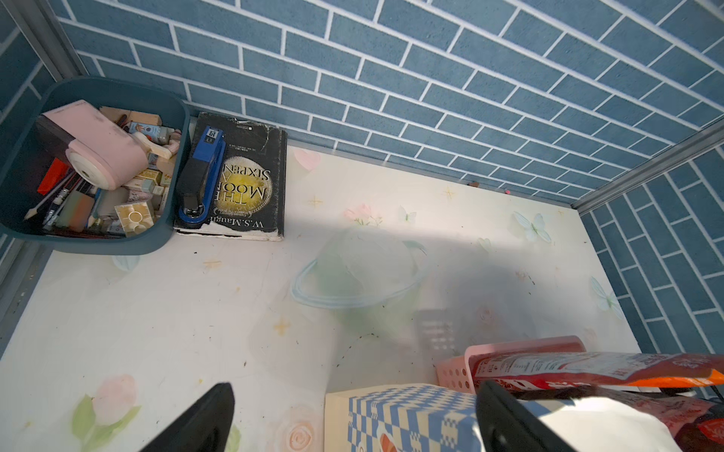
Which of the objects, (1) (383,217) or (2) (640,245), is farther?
(2) (640,245)

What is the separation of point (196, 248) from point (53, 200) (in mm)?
165

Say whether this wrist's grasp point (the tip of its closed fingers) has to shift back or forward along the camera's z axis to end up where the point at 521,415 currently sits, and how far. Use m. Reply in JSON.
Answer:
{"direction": "back", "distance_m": 0.023}

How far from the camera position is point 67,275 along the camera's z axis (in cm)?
31.4

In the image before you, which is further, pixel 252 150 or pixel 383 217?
pixel 383 217

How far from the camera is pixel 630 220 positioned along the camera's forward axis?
662 millimetres

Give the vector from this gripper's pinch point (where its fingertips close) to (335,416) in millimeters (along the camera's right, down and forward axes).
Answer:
(-22, 142, 205)

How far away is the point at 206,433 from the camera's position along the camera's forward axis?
0.256 feet

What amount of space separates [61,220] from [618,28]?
802 millimetres

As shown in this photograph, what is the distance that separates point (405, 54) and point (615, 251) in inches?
29.66

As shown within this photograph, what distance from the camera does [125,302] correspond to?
12.63 inches

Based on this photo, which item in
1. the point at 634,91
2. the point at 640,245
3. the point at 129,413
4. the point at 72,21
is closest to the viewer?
the point at 129,413

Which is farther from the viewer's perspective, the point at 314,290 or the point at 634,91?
the point at 634,91

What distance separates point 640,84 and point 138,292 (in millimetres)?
862

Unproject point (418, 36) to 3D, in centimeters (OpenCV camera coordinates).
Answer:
(9.6, -28.8, 37.8)

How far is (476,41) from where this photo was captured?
38.4 cm

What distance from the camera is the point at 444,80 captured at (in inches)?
17.05

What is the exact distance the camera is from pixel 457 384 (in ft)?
1.177

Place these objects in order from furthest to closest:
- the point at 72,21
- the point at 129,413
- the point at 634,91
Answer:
the point at 634,91 → the point at 72,21 → the point at 129,413

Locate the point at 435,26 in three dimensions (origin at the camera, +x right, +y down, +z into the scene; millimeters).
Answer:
(119, -293, 367)

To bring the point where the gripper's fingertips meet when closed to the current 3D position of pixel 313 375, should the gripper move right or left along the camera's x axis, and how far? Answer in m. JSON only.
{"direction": "left", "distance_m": 0.057}

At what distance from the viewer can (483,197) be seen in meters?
0.635

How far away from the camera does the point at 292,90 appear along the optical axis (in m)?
0.449

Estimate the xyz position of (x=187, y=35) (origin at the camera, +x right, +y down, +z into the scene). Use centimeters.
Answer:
(-24.6, -28.8, 37.7)

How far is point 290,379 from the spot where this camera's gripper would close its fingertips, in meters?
0.290

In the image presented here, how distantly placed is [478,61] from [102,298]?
0.622 m

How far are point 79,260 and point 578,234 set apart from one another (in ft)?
3.488
